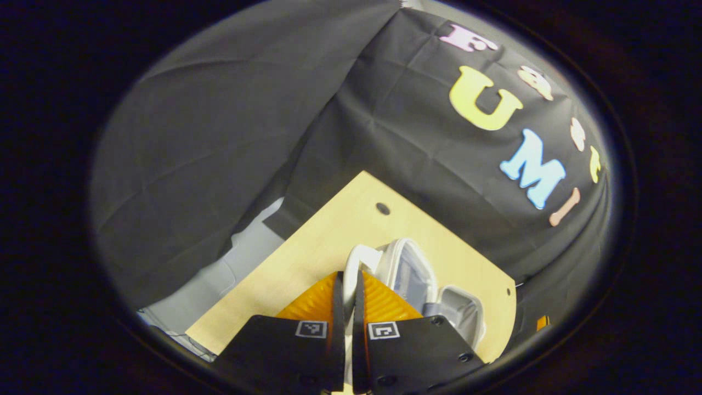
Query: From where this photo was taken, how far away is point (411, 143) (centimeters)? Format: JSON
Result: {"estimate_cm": 83.5}
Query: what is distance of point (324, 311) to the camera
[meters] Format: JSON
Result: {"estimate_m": 0.079}
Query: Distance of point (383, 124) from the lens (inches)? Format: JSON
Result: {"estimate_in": 33.6}
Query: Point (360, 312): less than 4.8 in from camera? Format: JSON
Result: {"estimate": true}
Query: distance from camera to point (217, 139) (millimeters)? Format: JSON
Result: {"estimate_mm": 445}
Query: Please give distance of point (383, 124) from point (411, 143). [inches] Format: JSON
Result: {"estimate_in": 7.5}
